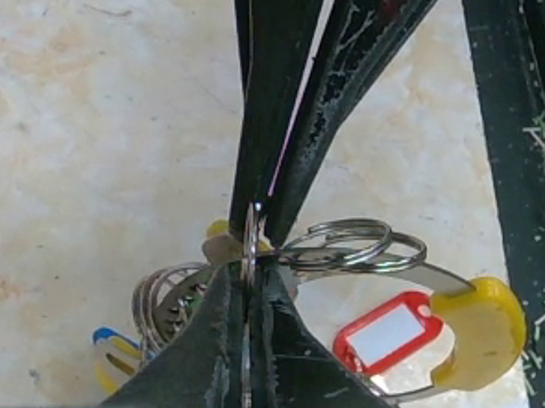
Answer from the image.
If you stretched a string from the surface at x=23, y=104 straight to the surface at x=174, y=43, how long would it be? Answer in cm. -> 8.1 cm
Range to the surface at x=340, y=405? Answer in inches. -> 3.2 in
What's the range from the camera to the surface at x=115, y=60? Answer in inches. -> 14.1 in
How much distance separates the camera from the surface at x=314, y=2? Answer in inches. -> 4.8 in
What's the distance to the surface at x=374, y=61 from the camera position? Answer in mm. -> 127 mm
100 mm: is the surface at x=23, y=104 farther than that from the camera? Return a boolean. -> True
